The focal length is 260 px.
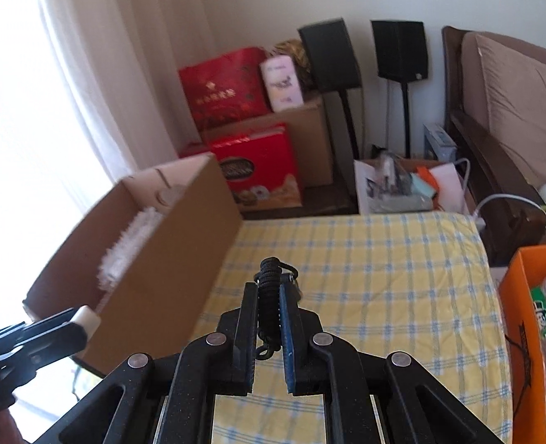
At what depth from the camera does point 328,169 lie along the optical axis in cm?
77.8

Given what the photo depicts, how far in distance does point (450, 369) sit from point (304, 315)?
0.232 meters

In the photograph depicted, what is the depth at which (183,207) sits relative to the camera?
12.12 inches

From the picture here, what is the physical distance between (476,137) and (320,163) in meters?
0.516

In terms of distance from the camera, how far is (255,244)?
0.415 metres

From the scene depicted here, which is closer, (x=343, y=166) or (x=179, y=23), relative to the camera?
(x=179, y=23)

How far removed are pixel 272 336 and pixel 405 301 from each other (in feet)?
0.758

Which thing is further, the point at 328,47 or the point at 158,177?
the point at 328,47

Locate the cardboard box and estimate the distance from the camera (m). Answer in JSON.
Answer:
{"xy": [158, 263], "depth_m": 0.261}

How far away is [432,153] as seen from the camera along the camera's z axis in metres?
0.825

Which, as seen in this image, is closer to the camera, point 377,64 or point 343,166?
point 377,64

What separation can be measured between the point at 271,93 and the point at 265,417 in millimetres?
750

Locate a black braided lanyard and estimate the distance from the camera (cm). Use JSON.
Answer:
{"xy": [267, 301], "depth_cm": 11.7}

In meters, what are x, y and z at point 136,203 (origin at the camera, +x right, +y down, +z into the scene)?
(-0.299, -0.040, 0.502)

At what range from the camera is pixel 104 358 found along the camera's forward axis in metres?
0.177

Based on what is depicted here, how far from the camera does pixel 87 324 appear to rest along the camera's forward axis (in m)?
0.122

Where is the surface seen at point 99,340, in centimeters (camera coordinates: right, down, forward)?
(-15.9, 10.9, 17.6)

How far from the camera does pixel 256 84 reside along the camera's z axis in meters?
0.639

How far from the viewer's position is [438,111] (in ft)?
2.742
